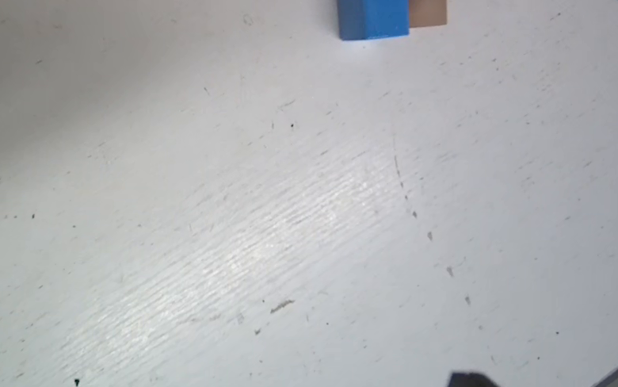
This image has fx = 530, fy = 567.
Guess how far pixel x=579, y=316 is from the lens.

Roughly 0.294 meters.

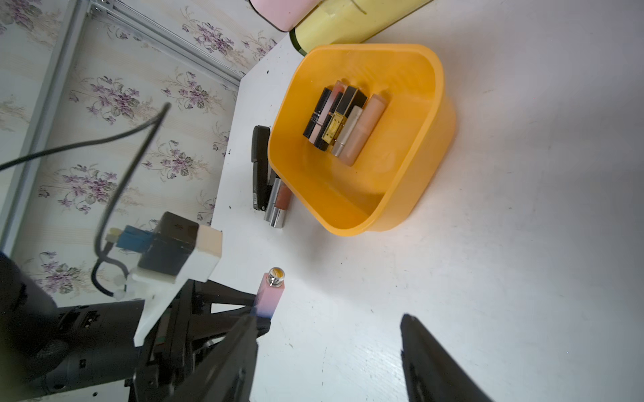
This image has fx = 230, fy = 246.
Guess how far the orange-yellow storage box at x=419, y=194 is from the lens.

Roughly 0.211 meters.

